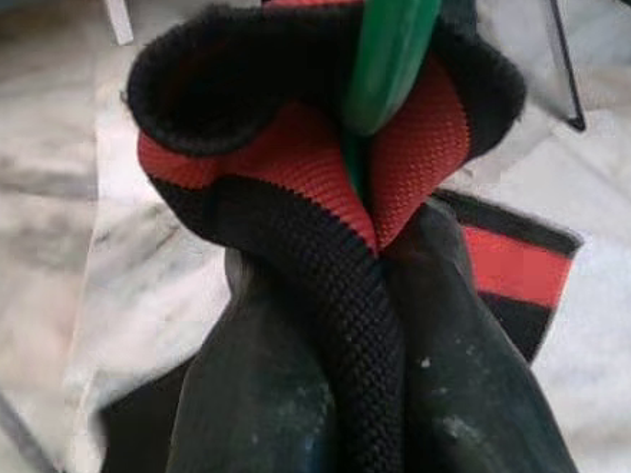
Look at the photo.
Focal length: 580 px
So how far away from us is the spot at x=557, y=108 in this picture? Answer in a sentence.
Seen from the camera, the spot at x=557, y=108 lies at a depth of 116.0 centimeters.
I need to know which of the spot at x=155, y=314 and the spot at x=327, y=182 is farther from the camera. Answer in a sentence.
Looking at the spot at x=155, y=314 and the spot at x=327, y=182, the one further back is the spot at x=155, y=314.
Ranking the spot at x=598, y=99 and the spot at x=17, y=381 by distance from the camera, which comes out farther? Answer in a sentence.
Of the spot at x=598, y=99 and the spot at x=17, y=381, the one with the larger depth is the spot at x=598, y=99.
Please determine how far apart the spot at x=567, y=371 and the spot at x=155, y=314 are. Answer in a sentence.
From the spot at x=567, y=371 to the spot at x=155, y=314 it is 60.9 centimeters.
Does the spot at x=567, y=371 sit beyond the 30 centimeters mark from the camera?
yes
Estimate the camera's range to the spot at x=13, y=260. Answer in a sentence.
The distance between the lens and the spot at x=13, y=260 is 92.9 centimeters.
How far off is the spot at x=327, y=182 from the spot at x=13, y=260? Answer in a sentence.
The spot at x=327, y=182 lies at a distance from the spot at x=13, y=260 of about 99.8 centimeters.
